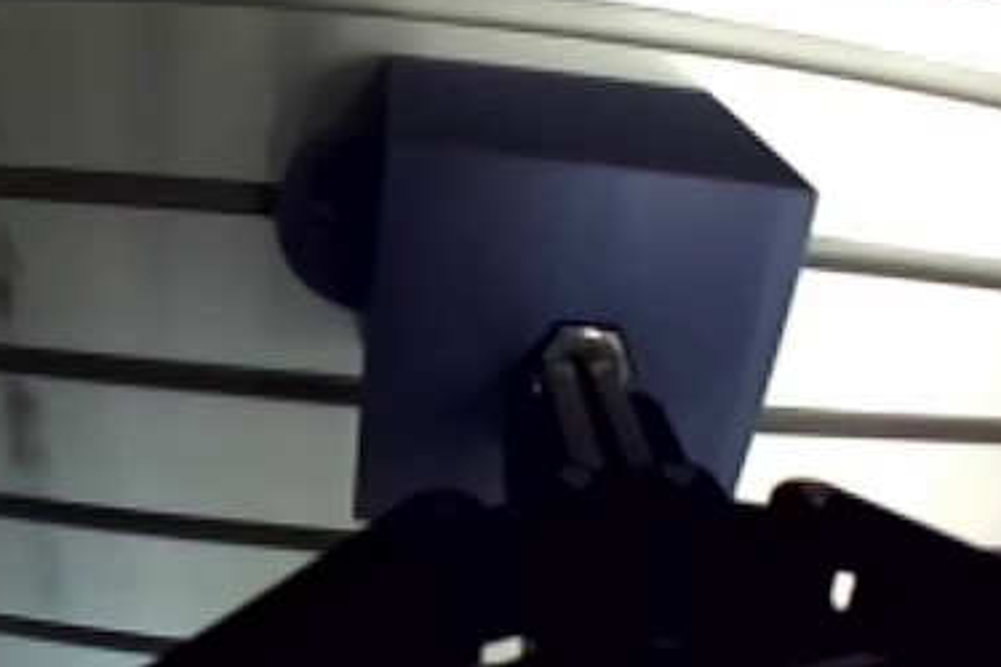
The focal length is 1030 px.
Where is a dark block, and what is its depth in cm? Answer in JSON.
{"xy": [588, 201], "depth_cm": 16.6}
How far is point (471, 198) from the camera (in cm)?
16.6
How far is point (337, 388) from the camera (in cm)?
26.7
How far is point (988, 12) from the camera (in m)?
0.216
